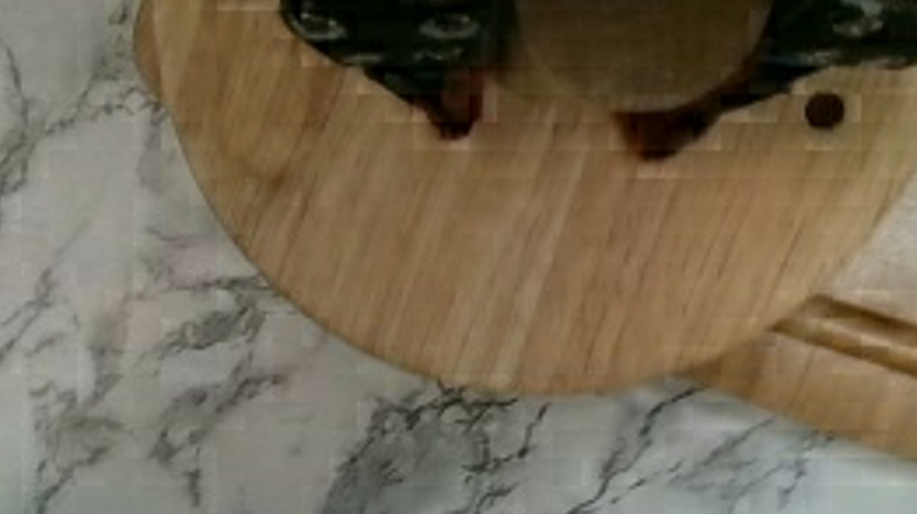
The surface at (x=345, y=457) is 0.00 metres above the table.
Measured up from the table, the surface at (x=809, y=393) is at 0.02 metres.
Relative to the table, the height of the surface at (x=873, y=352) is 0.02 metres.
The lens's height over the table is 0.25 metres.
